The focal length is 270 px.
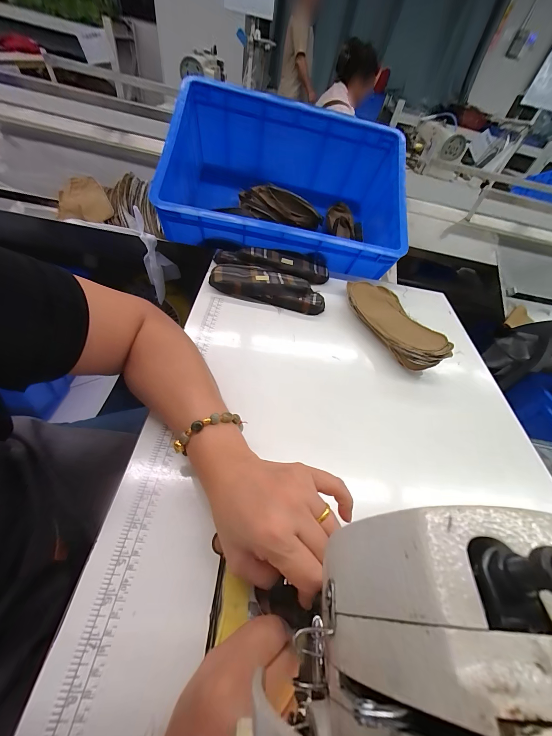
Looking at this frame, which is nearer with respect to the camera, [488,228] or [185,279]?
[185,279]

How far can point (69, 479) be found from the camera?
0.37 meters

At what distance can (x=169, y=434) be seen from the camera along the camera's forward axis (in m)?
0.31

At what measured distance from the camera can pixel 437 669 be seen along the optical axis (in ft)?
0.22

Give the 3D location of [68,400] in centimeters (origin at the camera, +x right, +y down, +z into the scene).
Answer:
(-52.9, 8.3, 68.2)

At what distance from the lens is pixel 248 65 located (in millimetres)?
1280

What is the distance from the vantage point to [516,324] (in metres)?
0.77

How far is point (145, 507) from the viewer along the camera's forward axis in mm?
261

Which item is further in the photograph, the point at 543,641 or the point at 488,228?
the point at 488,228

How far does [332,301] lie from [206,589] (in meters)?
0.47

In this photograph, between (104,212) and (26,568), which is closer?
(26,568)

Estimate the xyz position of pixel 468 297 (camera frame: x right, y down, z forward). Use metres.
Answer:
(1.118, -0.408, 1.562)

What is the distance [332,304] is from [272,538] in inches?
16.96

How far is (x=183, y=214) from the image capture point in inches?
20.46

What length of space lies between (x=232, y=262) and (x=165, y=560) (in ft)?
1.54

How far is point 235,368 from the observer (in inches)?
18.19

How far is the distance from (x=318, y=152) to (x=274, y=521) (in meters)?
0.86

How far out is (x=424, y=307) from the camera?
58.6cm

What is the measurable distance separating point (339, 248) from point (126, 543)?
1.895 feet

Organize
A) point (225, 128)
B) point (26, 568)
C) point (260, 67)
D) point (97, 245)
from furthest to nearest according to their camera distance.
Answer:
point (260, 67), point (225, 128), point (97, 245), point (26, 568)

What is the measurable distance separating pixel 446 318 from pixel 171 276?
2.071 ft

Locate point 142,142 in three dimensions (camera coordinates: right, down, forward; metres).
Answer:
(-0.365, -0.615, 0.732)

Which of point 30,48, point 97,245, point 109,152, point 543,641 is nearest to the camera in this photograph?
point 543,641
